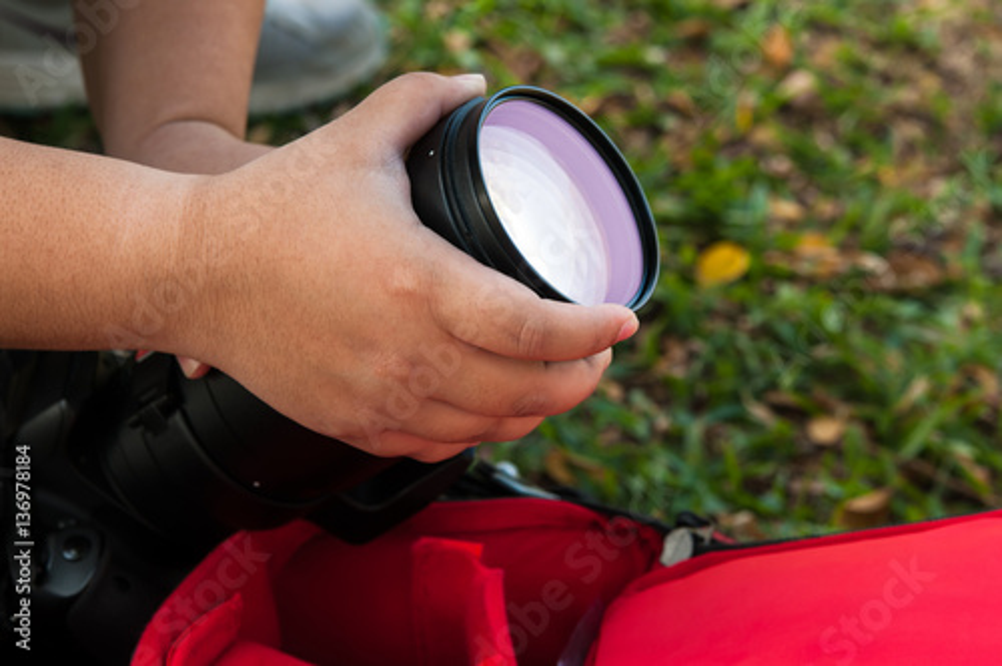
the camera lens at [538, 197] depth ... 53.8 cm.
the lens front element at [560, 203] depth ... 54.7 cm.
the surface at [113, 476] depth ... 58.3 cm.
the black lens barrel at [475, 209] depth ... 48.7 cm.
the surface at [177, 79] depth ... 65.8 cm.
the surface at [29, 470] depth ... 58.2 cm.
